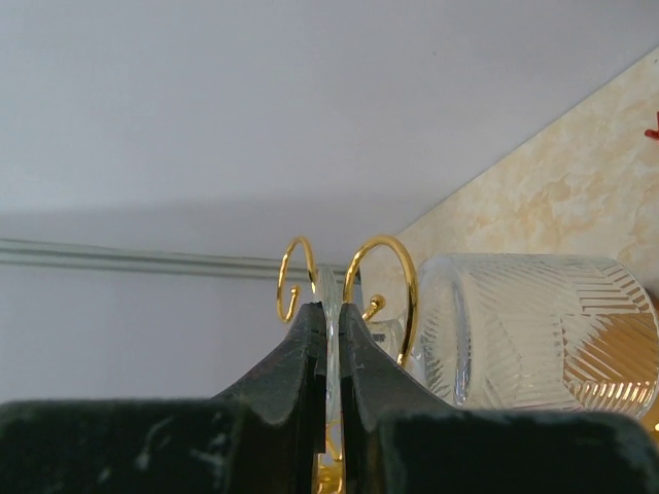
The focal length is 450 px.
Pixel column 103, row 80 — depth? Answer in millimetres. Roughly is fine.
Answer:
410 millimetres from the camera.
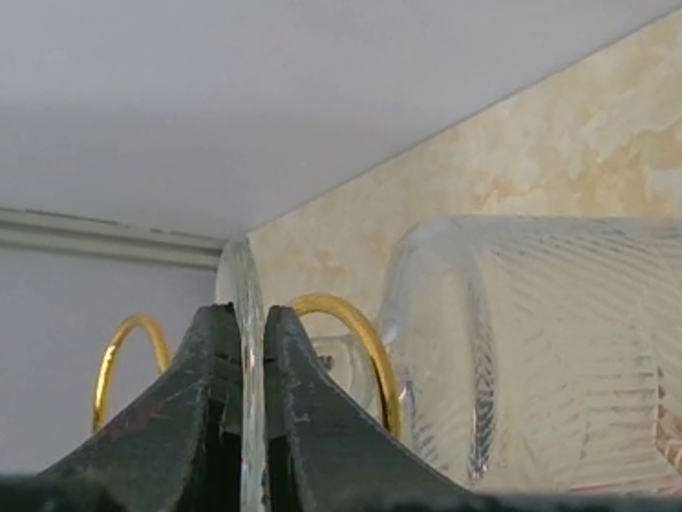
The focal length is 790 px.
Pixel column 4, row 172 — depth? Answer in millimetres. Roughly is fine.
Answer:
648 millimetres from the camera.
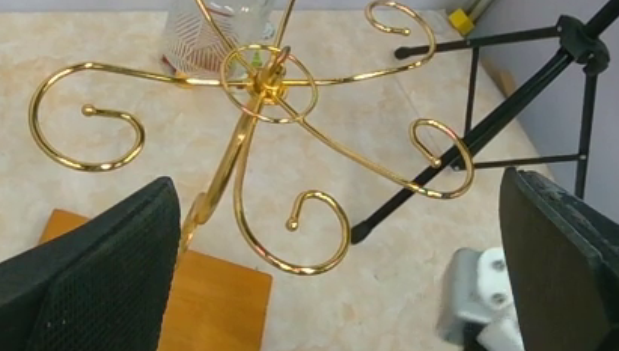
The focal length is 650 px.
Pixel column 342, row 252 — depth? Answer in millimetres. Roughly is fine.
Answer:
663 millimetres from the camera.
